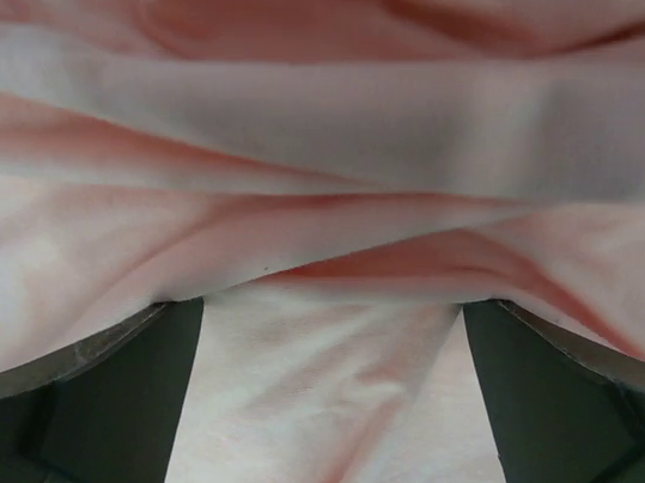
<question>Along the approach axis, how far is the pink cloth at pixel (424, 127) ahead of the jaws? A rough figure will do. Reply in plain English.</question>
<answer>That'd be 15 millimetres.</answer>
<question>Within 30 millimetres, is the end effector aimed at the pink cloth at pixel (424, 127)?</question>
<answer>No.</answer>
